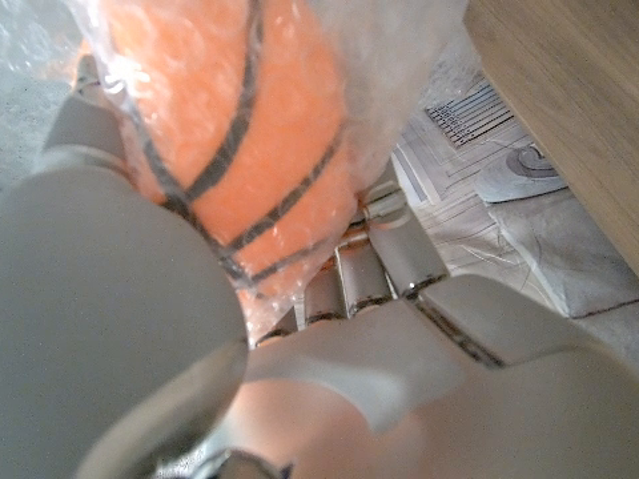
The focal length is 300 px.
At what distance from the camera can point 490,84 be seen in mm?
577

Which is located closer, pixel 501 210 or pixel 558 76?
pixel 558 76

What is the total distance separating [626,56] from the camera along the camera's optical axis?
1.049ft

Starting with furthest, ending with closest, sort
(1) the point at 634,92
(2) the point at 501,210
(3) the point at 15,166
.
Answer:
(3) the point at 15,166 > (2) the point at 501,210 > (1) the point at 634,92

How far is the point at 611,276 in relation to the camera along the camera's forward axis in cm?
42.6

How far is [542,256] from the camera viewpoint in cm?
46.0

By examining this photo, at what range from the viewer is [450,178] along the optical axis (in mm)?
565

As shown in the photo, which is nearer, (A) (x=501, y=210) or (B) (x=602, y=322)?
(B) (x=602, y=322)

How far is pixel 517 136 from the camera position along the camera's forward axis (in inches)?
21.52

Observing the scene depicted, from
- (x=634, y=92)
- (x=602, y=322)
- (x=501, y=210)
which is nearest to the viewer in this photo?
(x=634, y=92)

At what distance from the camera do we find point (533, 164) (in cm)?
52.4

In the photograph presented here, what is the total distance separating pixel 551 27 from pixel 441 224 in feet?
0.865

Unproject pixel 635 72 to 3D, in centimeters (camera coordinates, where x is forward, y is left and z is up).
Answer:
(31.7, -28.8, 14.1)

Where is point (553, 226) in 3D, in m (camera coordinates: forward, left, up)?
(0.474, -0.332, 0.016)

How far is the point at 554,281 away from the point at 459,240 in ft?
0.413

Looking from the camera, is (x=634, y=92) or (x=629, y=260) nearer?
(x=634, y=92)

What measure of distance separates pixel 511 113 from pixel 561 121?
0.142m

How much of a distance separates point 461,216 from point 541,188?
0.364ft

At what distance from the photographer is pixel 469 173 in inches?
21.84

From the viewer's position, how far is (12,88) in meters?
0.656

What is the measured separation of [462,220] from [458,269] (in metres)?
0.095

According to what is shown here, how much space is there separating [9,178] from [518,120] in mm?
1346

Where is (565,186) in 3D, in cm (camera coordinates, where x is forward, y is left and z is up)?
(48.9, -35.7, 7.0)
